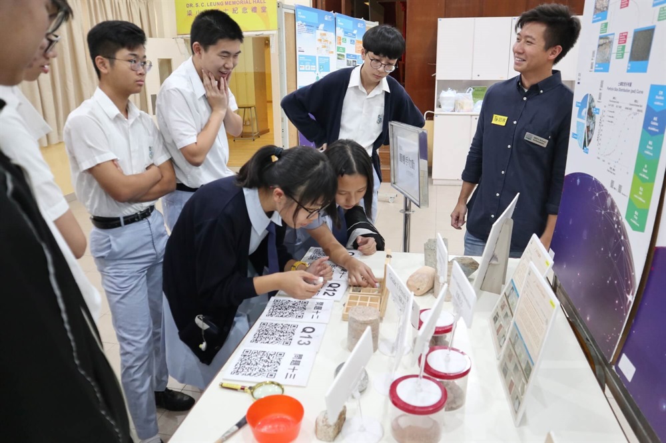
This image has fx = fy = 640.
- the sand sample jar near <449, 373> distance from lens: 1.20 metres
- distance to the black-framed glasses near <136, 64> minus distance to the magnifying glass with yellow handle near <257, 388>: 0.54 metres
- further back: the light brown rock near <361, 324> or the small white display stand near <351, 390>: the light brown rock
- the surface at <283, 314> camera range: 1.55 metres
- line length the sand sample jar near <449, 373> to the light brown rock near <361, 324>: 0.23 metres
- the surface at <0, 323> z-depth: 0.84 metres
